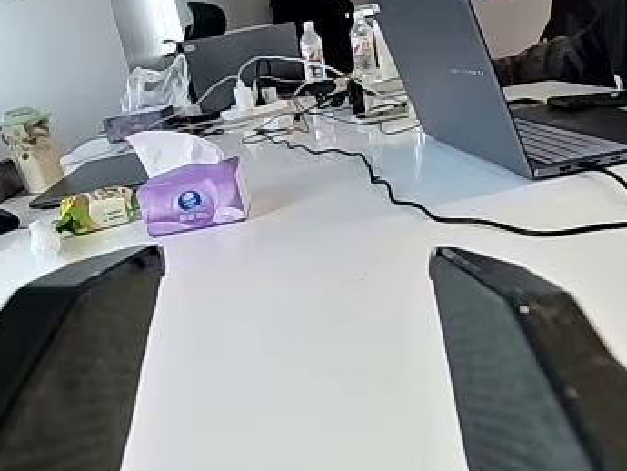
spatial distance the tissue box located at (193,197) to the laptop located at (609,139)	52 cm.
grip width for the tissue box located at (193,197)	7 cm.
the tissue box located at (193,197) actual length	13 cm.
